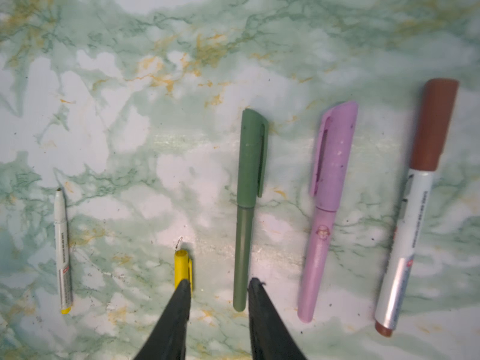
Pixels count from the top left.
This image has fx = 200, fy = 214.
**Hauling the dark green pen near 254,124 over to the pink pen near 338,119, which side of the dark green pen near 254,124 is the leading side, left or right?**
right

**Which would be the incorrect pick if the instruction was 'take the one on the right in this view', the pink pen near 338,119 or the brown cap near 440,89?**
the pink pen

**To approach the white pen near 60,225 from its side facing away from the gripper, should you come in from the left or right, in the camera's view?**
left

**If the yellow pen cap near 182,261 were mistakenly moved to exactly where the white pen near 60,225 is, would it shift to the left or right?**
left

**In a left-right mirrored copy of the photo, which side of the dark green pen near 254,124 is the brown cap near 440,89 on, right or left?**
left

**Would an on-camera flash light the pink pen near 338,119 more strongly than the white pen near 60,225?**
yes

